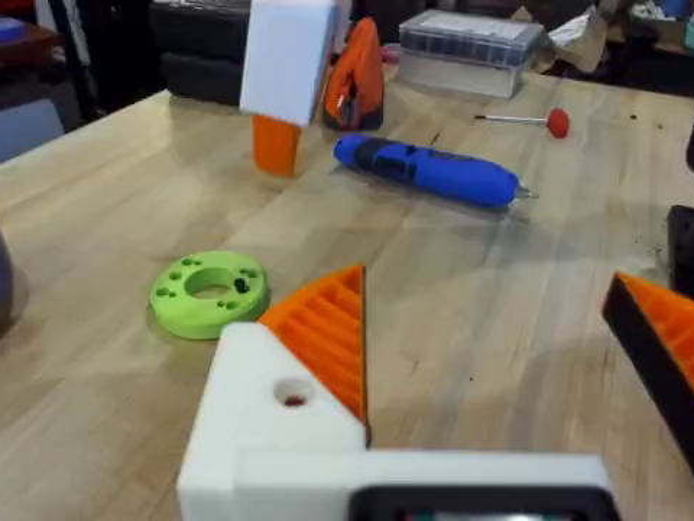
sensor-to-point (396, 340) distance - 393 mm
range point (363, 106) to point (224, 267) - 335 mm
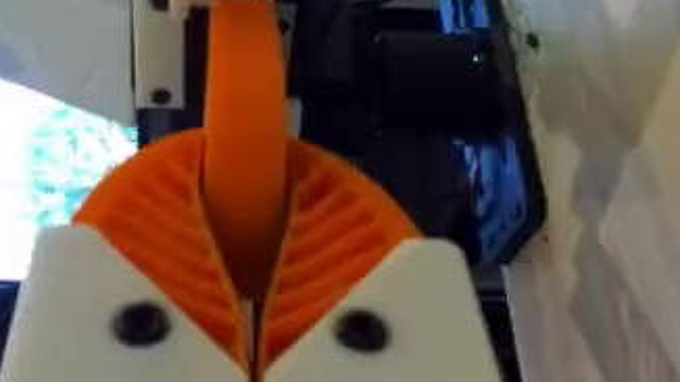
sensor-to-point (526, 5) distance - 417 mm
range point (526, 5) to point (149, 309) - 349 mm
